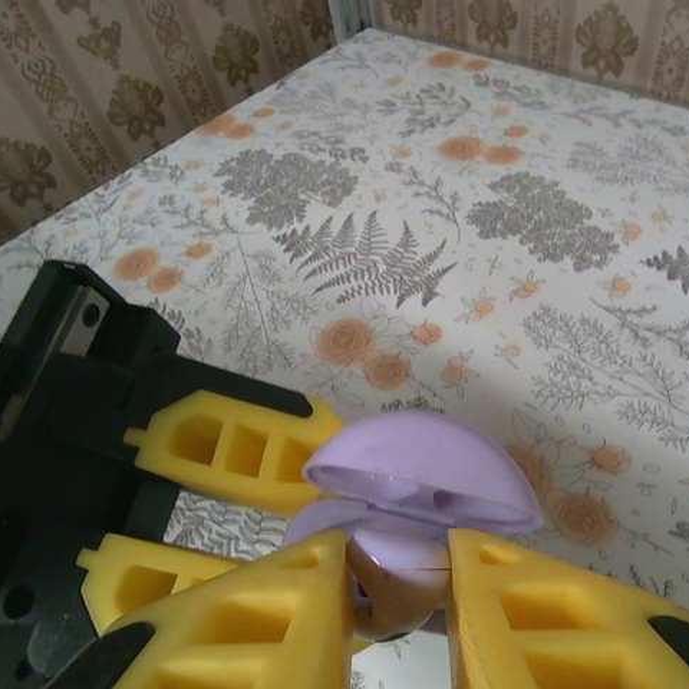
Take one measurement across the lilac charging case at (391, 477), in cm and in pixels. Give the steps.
Actual span ≈ 4.2 cm
Opposite edges: (304, 478), (522, 476)
Span in pixels = √((522 − 304)² + (478 − 476)²) = 218 px
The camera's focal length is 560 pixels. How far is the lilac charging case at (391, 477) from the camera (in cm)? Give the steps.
Distance = focal length × actual span / span in pixels = 560 × 4.2 / 218 = 10.8 cm
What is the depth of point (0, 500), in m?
0.11
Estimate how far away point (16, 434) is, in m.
0.12
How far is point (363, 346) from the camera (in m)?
0.38
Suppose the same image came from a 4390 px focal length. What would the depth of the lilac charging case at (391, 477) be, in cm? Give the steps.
Distance = focal length × actual span / span in pixels = 4390 × 4.2 / 218 = 84.6 cm
